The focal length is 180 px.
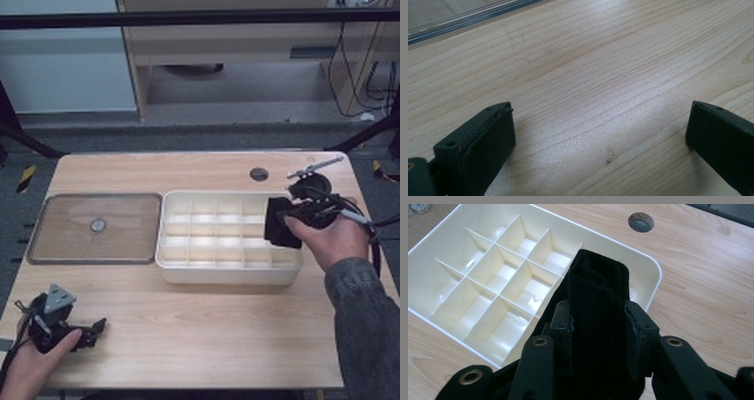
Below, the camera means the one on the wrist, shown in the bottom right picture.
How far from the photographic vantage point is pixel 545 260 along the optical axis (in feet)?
1.00

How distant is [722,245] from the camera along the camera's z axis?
0.32 meters

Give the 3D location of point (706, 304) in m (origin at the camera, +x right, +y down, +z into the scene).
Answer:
(0.199, 0.005, 0.279)

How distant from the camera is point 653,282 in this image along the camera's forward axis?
0.729 feet

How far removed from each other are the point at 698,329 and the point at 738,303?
0.08 metres

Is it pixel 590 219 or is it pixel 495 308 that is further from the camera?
pixel 590 219

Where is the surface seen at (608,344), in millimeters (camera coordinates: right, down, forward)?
(13, 21, 86)

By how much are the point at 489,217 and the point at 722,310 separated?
0.41m

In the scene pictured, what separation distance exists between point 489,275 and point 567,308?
238 mm

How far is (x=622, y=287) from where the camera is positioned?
0.317 ft

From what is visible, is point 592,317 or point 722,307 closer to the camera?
point 592,317

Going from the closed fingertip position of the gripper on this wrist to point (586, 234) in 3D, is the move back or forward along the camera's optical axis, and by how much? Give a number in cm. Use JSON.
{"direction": "forward", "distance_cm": 12.8}

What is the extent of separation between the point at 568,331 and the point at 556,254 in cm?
25.2

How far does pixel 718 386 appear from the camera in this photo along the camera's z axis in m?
0.05

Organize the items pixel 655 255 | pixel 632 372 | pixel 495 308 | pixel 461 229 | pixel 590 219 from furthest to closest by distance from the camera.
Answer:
pixel 590 219, pixel 655 255, pixel 461 229, pixel 495 308, pixel 632 372

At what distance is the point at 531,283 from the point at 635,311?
0.23m

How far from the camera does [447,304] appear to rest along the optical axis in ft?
0.76

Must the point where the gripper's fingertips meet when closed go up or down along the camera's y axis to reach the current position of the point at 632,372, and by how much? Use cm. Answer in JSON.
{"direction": "down", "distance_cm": 2.6}

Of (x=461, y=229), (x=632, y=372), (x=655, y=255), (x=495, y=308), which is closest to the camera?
(x=632, y=372)

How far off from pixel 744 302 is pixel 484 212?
440 mm

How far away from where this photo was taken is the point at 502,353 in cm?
25.0

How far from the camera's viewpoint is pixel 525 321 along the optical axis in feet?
0.87

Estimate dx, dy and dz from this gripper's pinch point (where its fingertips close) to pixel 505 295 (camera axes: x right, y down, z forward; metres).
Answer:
(-0.113, -0.015, 0.132)

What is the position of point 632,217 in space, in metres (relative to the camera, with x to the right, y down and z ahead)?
(0.100, -0.164, 0.343)

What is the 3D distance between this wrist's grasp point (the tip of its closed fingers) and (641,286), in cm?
17.8

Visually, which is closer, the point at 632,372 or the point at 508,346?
the point at 632,372

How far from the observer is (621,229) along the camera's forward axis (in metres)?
0.33
